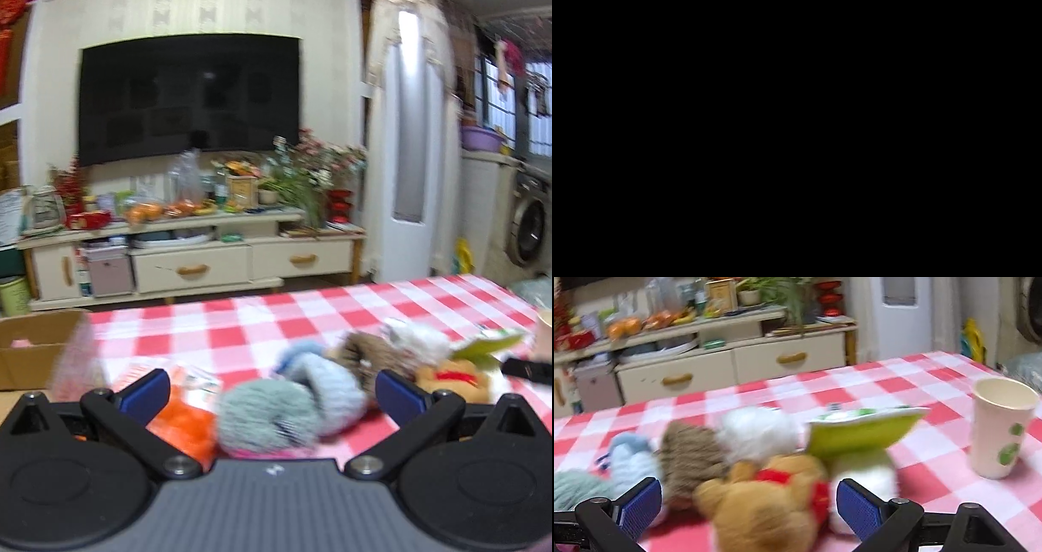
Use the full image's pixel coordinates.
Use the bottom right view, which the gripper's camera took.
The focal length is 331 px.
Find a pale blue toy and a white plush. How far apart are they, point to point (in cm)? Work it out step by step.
Pale blue toy: at (628, 456), depth ≈ 27.1 cm
White plush: at (760, 428), depth ≈ 25.1 cm
Offset across the image ≈ 11.6 cm
Depth offset = 27.1 - 25.1 = 2.0 cm
Straight-line distance = √(offset across the image² + depth offset²) = √(11.6² + 2.0²) = 11.8 cm
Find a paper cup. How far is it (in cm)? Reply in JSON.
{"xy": [998, 428], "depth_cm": 21.8}
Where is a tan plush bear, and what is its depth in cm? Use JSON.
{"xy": [764, 513], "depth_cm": 18.0}
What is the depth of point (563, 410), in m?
1.352
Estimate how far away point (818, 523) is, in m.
0.209
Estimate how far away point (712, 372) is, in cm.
135.1
